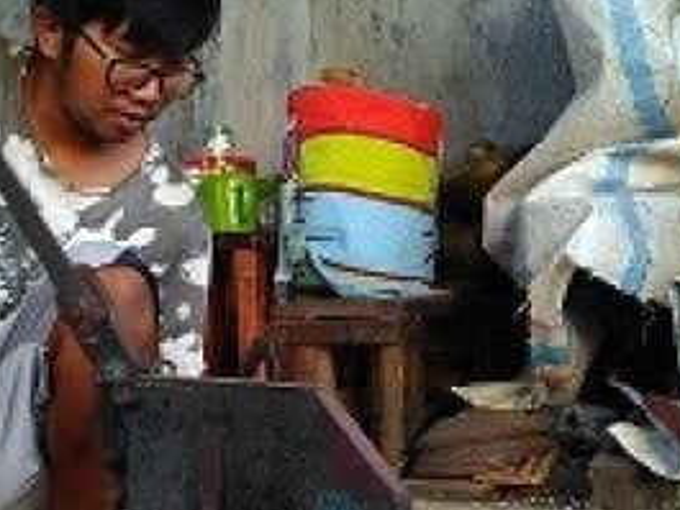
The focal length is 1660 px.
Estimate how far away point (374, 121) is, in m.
3.959
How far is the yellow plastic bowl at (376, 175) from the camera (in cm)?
393.4
